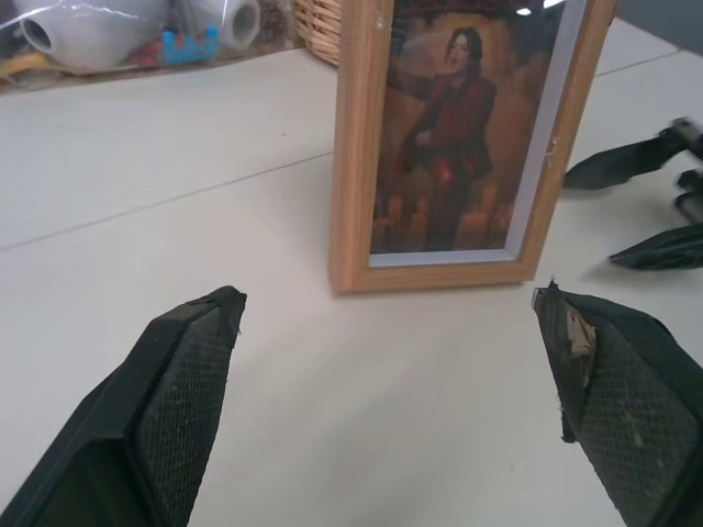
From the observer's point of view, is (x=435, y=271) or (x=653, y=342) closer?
(x=653, y=342)

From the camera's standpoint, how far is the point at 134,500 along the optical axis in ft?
0.196

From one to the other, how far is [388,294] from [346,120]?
0.090 metres

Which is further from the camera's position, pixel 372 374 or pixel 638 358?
pixel 372 374

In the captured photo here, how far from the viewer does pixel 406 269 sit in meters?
0.221

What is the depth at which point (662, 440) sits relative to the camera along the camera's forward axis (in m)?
0.061

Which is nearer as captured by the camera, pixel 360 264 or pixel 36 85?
pixel 360 264

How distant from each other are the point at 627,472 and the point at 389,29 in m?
0.163

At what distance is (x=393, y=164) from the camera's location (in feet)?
0.663

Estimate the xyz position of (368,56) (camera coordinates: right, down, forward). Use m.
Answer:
(0.007, -0.083, 0.170)

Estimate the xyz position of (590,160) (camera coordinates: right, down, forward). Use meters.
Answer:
(0.167, -0.073, 0.299)

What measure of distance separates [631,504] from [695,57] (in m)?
0.692

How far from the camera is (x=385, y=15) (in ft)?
0.539

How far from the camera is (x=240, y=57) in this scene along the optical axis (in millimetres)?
366

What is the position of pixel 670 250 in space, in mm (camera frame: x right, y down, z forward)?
(176, -8, 236)

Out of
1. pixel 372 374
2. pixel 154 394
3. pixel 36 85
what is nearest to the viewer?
pixel 154 394

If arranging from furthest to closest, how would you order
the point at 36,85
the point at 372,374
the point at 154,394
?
the point at 36,85
the point at 372,374
the point at 154,394

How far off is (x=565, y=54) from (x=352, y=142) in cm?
10.1

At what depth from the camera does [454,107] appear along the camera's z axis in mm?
195

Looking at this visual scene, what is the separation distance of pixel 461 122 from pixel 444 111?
0.011 metres

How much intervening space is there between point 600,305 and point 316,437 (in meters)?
0.121

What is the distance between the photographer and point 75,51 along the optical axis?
300mm

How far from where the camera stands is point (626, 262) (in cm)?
24.8
